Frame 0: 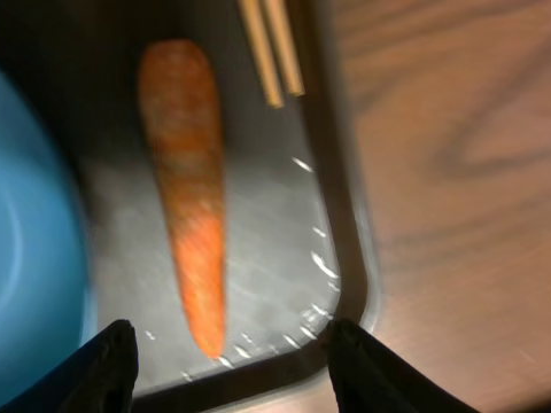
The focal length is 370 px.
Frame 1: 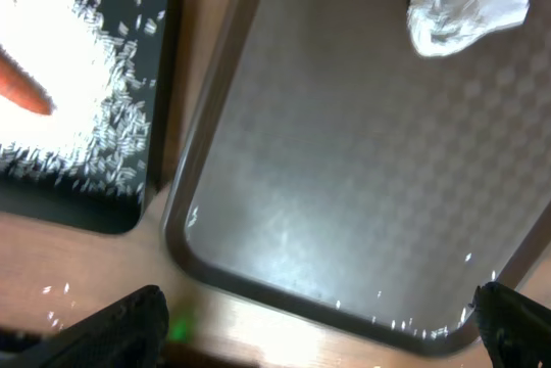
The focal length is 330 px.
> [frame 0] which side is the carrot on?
left
